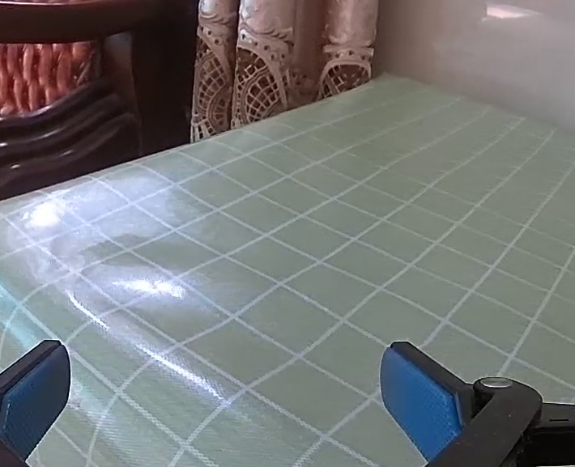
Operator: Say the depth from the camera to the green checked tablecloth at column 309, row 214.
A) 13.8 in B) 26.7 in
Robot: A
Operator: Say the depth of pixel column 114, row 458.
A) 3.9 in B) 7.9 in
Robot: B
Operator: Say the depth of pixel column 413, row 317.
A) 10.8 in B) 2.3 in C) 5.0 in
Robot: A
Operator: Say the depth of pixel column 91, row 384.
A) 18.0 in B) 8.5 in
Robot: B
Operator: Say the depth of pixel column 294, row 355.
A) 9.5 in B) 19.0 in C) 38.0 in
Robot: A
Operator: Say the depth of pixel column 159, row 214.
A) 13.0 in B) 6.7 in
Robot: A
